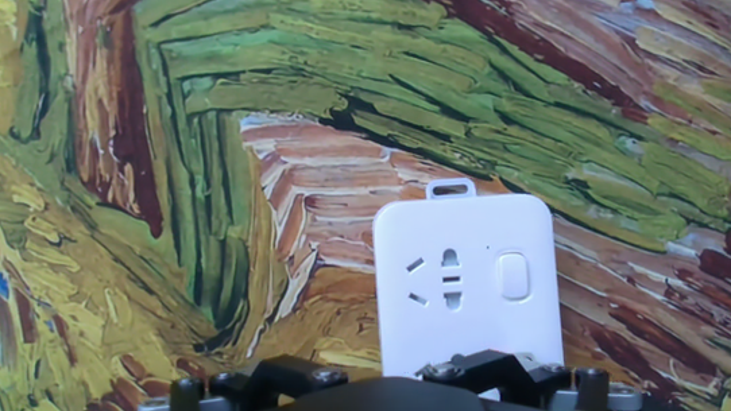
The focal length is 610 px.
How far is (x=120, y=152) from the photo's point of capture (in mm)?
266

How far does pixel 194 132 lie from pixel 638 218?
0.20 meters

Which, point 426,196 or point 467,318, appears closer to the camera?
point 467,318

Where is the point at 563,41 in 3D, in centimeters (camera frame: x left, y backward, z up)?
(-8.8, -26.6, 7.3)

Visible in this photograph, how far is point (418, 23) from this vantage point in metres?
0.27

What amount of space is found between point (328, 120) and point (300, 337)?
0.10 meters

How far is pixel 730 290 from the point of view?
271 mm

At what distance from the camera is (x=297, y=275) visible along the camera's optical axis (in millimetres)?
267

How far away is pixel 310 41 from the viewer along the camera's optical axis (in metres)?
0.27

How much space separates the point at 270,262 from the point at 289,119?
63 millimetres

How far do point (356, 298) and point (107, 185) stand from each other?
0.12 metres

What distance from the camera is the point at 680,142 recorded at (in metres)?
0.27

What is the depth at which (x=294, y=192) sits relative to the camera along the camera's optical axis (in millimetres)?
266

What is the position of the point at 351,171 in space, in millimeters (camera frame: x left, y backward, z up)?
(6, -266, 15)

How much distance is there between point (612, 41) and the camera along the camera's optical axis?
0.874 ft

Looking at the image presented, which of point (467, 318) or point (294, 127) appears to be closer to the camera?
point (467, 318)

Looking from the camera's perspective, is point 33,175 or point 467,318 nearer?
point 467,318

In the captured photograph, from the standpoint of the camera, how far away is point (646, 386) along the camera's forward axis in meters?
0.27

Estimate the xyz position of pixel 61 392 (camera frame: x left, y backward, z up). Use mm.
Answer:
(128, -267, -79)

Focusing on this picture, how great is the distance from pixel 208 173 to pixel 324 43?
7.5cm

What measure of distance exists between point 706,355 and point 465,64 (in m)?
0.17
